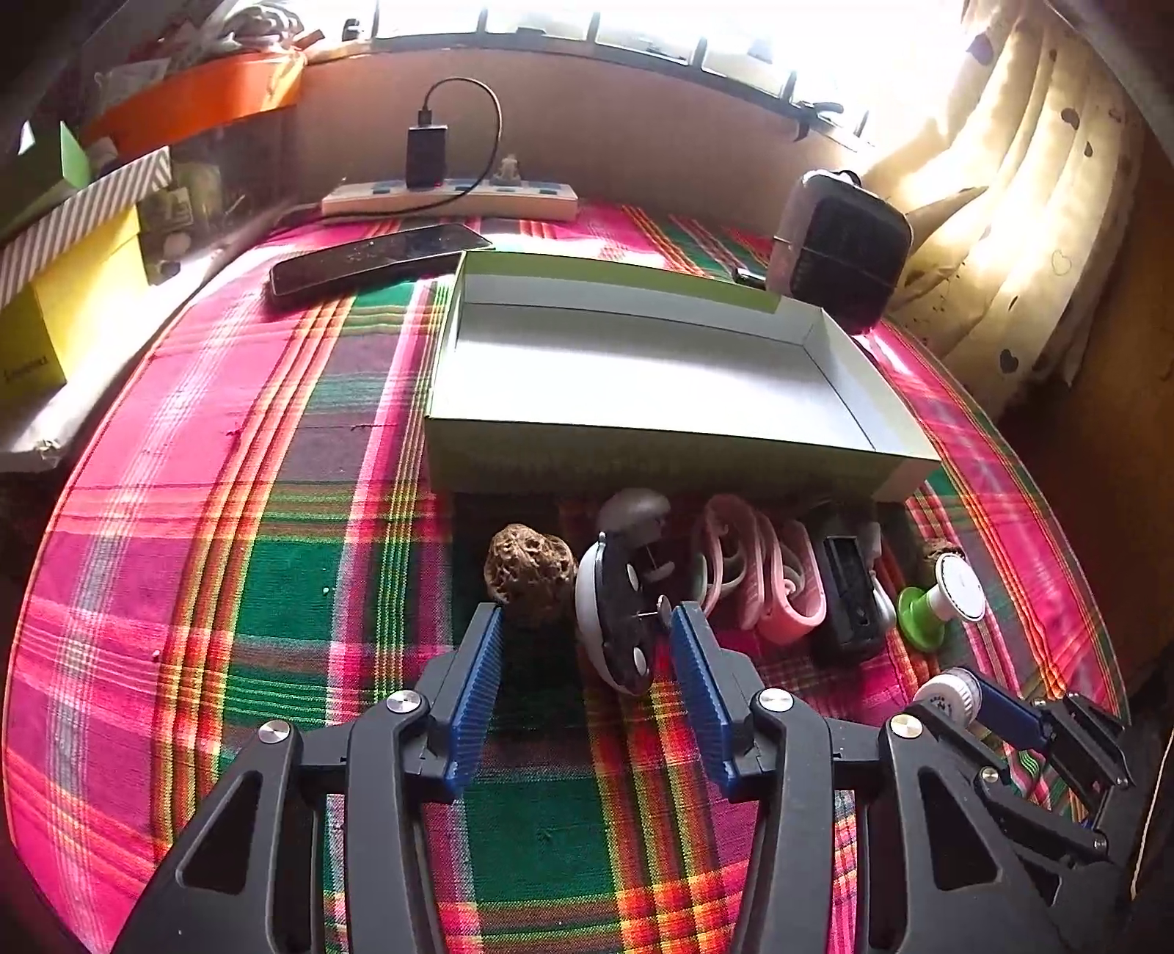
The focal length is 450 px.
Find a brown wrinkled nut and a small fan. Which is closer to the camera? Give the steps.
Brown wrinkled nut: at (529, 569), depth ~ 12.3 cm
Small fan: at (845, 249), depth ~ 28.1 cm
Depths: 12.3 < 28.1
Answer: brown wrinkled nut
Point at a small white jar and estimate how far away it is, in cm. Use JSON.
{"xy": [951, 696], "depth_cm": 11.6}
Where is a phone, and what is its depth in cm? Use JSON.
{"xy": [374, 256], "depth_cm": 25.5}
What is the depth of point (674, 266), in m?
0.351
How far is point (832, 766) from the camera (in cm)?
5.6
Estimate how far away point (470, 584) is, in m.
0.139
